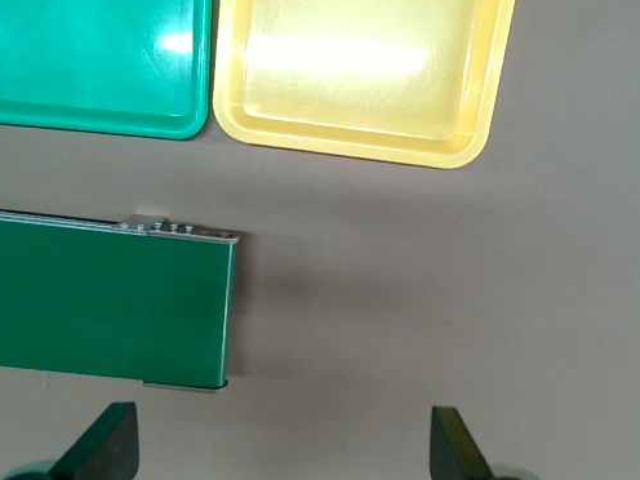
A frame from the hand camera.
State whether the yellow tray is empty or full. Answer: The part of the yellow tray in view is empty.
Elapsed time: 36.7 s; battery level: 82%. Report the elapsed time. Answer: The elapsed time is 36.7 s.
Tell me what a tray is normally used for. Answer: A tray is normally used for holding or carrying items.
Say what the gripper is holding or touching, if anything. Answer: The gripper isn't holding anything; there is only empty surface between its fingers.
Measure how far the yellow tray @ (365, 41) and the green tray @ (72, 22) are from each other. Answer: 28.3 centimetres
What depth does the camera see point (509, 79) at? Answer: 49.0 centimetres
How far away does the green tray @ (72, 22) sit from the point where this was shot? Answer: 47.7 centimetres
Depth to point (74, 23), please. Answer: 47.7 centimetres
